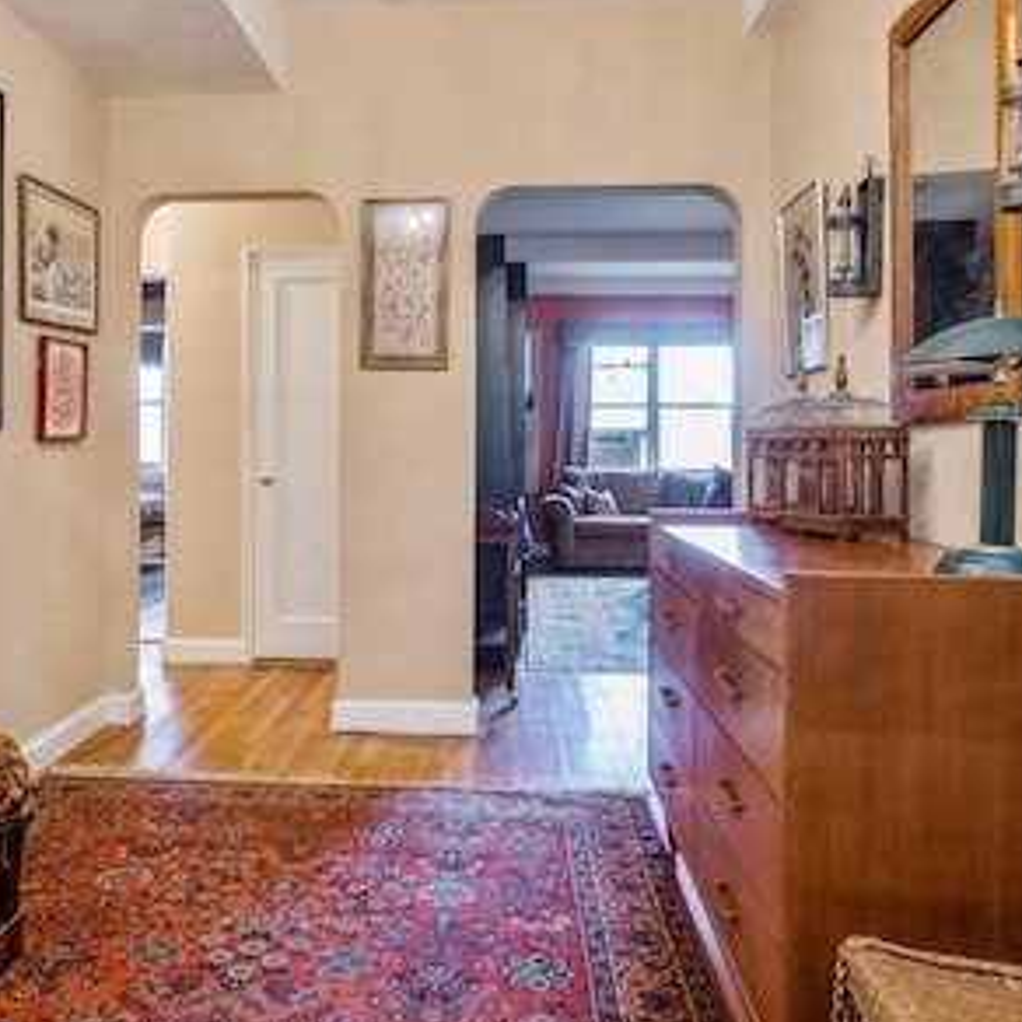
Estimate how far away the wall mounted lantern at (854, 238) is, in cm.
270.1
